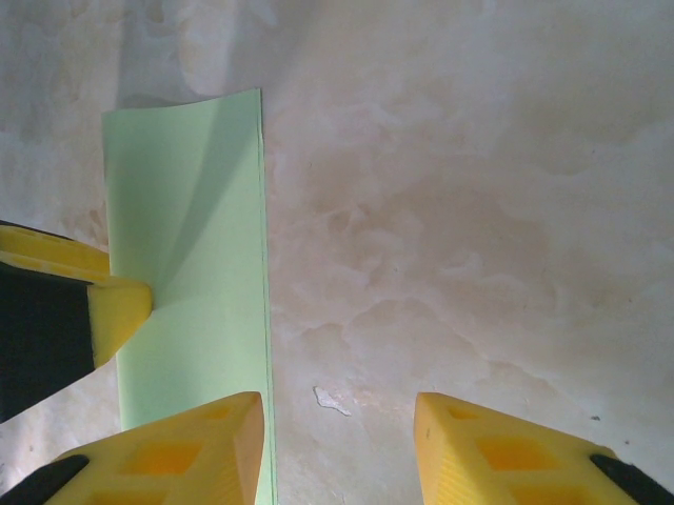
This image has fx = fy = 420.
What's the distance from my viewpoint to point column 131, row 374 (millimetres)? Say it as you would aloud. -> two hundred thirty-four millimetres
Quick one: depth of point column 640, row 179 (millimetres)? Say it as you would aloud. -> ninety-seven millimetres
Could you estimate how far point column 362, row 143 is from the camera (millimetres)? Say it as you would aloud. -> one hundred thirty-seven millimetres
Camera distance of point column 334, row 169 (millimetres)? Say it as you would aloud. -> one hundred forty-five millimetres
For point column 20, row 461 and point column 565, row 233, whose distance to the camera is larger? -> point column 20, row 461
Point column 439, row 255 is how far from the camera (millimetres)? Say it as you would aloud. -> one hundred twenty-seven millimetres
